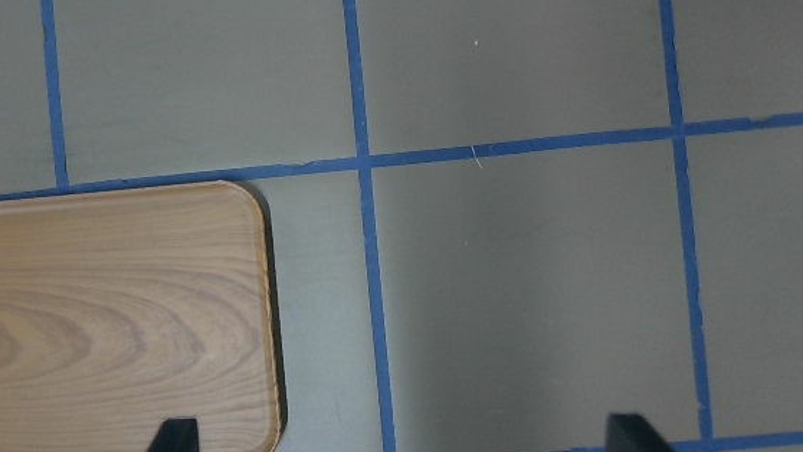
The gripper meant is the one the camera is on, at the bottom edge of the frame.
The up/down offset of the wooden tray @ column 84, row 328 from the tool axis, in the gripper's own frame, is 9.2 cm down.
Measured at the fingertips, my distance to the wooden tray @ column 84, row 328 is 43.7 cm.
